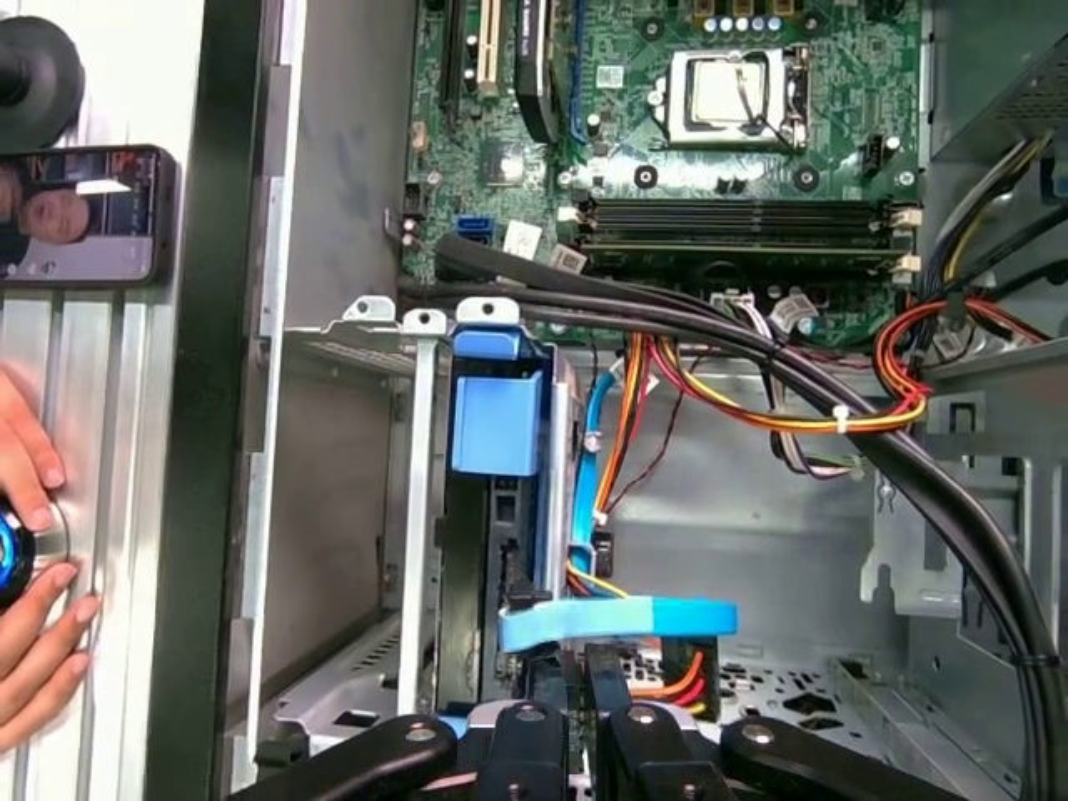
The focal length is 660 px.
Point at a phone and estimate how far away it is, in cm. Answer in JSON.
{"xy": [87, 212], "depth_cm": 36.3}
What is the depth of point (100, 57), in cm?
38.2
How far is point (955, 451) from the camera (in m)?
0.255
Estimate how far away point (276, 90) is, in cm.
18.1
